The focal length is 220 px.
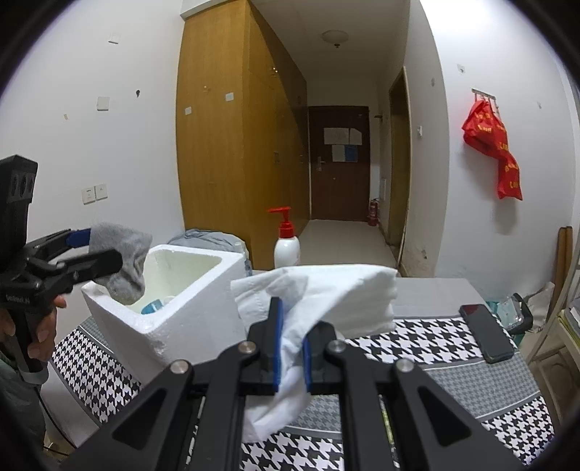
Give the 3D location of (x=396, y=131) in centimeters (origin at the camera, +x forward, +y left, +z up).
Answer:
(217.3, -126.6, 137.8)

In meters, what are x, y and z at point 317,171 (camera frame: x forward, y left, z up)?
(3.669, -0.462, 1.298)

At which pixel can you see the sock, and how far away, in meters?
(127, 261), 0.199 meters

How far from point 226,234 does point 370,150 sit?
296.4 centimetres

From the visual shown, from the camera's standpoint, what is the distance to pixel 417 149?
147.1 centimetres

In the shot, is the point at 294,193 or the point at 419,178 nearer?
the point at 419,178

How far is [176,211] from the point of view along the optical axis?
153.5 centimetres

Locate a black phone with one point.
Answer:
(486,333)

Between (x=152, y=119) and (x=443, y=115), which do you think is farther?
(x=152, y=119)

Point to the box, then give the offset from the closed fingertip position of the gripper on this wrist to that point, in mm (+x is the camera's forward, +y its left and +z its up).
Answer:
(189, 319), offset (59, 98, -33)

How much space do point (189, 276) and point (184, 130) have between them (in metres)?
1.526

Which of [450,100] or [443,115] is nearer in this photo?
[450,100]

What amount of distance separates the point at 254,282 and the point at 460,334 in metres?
0.400

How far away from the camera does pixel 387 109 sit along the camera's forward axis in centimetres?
233.9

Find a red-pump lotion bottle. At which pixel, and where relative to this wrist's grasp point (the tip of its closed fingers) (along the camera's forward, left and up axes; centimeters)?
[286,243], offset (25.0, 0.7, 4.2)

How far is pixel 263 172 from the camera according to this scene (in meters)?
1.696

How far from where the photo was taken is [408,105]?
58.32 inches

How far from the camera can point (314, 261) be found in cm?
239.2

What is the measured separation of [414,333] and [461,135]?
121.2 cm

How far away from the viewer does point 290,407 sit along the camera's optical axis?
0.279ft

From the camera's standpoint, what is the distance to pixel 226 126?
1.287 m
